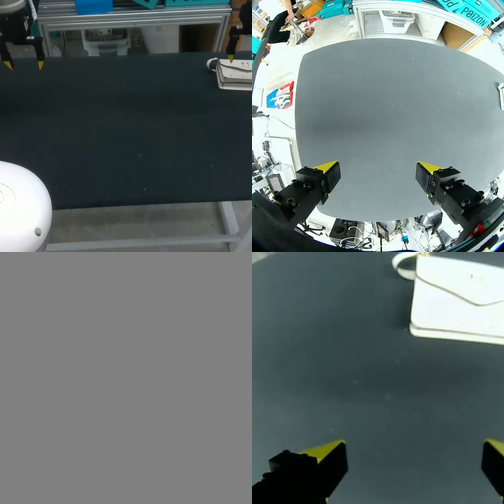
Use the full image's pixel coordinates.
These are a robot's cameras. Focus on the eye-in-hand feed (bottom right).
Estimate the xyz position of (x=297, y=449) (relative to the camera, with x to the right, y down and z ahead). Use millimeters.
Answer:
(-178, 151, 371)

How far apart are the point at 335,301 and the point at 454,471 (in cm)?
39.5

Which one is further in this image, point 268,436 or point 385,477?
point 268,436

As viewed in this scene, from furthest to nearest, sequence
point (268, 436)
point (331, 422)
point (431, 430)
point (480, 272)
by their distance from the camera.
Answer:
point (268, 436) > point (331, 422) > point (431, 430) > point (480, 272)

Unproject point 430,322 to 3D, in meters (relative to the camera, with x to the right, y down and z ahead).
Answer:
(0.070, -0.076, 0.248)

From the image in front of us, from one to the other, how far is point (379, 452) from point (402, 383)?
0.442 feet

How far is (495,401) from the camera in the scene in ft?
0.969

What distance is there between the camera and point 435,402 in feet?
1.036

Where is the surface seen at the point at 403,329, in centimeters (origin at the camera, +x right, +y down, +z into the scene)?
(4.3, -8.3, 32.2)

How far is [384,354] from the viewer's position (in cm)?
32.9

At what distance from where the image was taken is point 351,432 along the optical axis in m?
0.345

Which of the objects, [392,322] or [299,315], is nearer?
[392,322]

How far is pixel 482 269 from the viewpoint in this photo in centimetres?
23.6

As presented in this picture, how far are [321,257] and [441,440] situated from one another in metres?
0.444

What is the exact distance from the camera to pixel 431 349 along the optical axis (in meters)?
0.314

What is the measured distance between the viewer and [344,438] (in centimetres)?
34.9

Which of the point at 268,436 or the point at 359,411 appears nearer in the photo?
the point at 359,411

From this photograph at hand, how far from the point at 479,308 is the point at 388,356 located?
0.170 metres

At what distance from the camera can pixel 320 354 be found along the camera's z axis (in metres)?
0.352

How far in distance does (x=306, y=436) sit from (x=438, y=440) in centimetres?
26.0

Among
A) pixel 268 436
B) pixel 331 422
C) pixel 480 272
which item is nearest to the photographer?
pixel 480 272

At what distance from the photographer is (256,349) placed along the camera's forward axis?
38.4 cm
